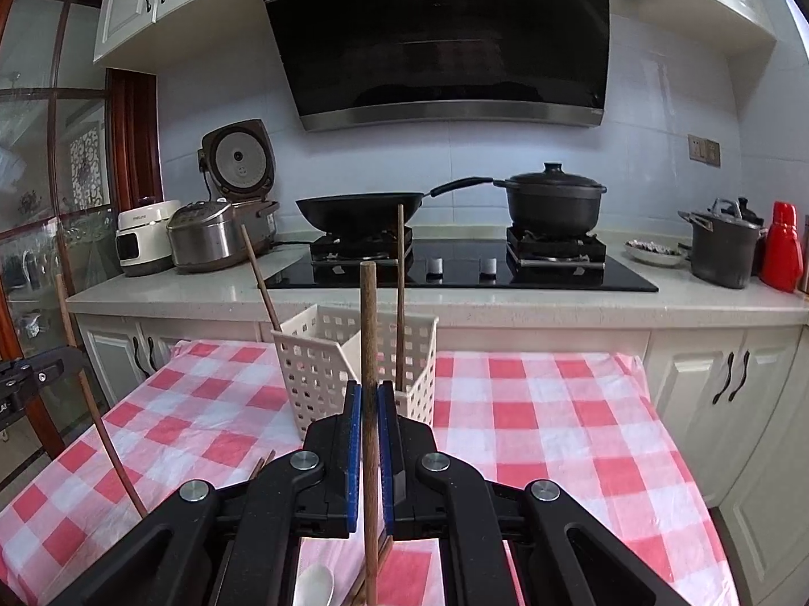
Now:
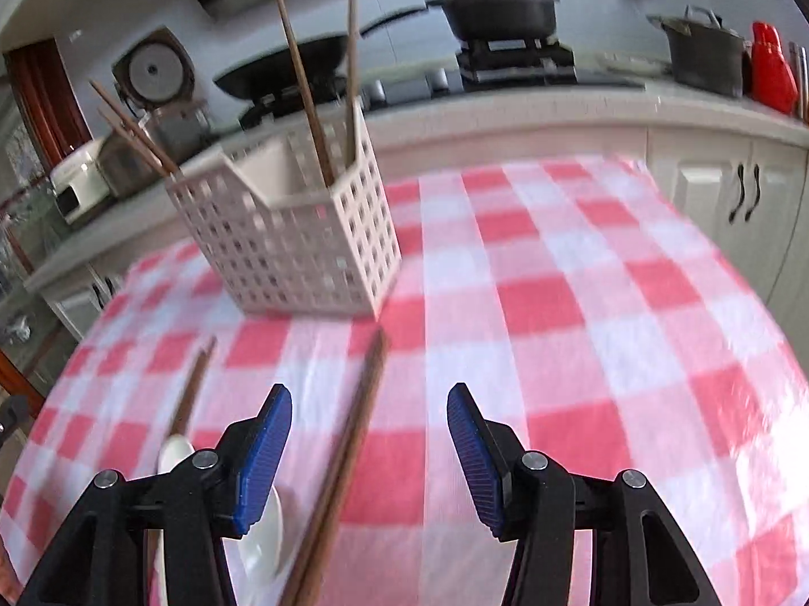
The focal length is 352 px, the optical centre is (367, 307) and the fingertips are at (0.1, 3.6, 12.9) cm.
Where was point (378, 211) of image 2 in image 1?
[427, 398]
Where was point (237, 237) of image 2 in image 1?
[322, 394]
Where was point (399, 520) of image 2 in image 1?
[405, 604]
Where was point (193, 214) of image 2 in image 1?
[292, 363]
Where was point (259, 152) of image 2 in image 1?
[354, 336]
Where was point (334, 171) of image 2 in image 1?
[406, 370]
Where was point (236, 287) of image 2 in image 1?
[305, 421]
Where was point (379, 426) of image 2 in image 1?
[400, 546]
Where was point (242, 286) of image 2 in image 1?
[310, 422]
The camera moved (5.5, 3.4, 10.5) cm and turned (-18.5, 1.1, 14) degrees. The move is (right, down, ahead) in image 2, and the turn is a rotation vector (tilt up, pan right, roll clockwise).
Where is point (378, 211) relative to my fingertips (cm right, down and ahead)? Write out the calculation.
Same point in image 1: (427, 398)
Lens distortion: too large to triangulate
Depth by eye ≈ 25.7 cm
Right of the camera ≈ 0.8 cm
Down from the camera ≈ -7.2 cm
Offset = (right, down, depth) - fingertips = (0.8, -7.2, 25.7) - (0.1, 3.6, 12.9) = (0.7, -10.8, 12.8) cm
If I closed now, would that point be between the fingertips? no
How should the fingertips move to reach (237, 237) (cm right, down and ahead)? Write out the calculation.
Same point in image 1: (322, 394)
Lens distortion: too large to triangulate
Depth by eye ≈ 24.7 cm
Right of the camera ≈ -9.8 cm
Down from the camera ≈ -5.2 cm
Offset = (right, down, depth) - fingertips = (-9.8, -5.2, 24.7) - (0.1, 3.6, 12.9) = (-9.9, -8.8, 11.8) cm
If I closed now, would that point be between the fingertips? no
